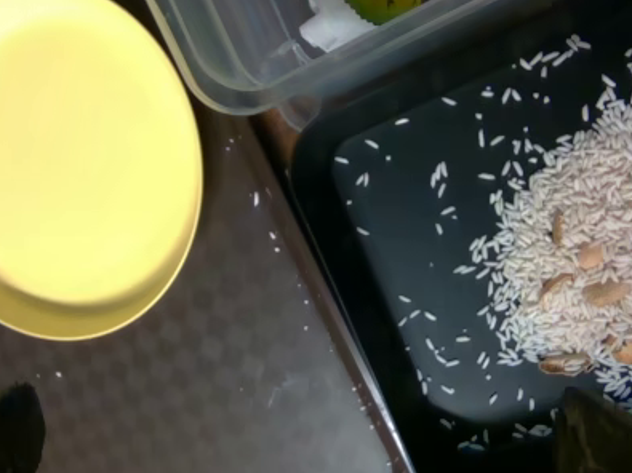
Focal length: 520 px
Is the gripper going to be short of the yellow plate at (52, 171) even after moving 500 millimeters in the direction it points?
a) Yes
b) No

b)

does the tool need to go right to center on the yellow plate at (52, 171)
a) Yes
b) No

b)

